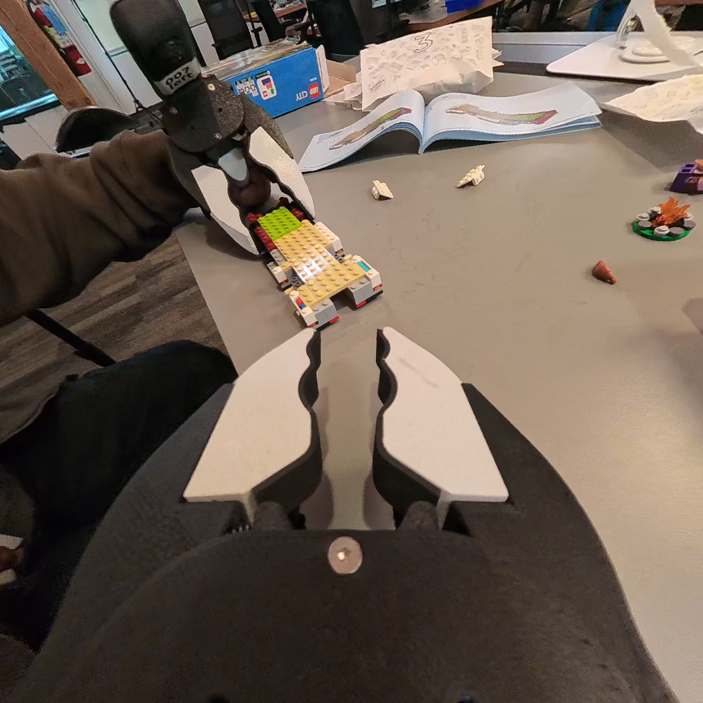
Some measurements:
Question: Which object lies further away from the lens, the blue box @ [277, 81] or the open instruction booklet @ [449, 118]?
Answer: The blue box

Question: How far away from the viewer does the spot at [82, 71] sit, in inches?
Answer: ~77.2 in

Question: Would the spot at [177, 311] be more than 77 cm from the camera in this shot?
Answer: Yes

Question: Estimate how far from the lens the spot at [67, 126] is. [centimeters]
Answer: ~41.5 cm

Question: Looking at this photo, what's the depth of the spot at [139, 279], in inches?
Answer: ~79.9 in

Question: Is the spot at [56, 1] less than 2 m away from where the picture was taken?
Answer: No

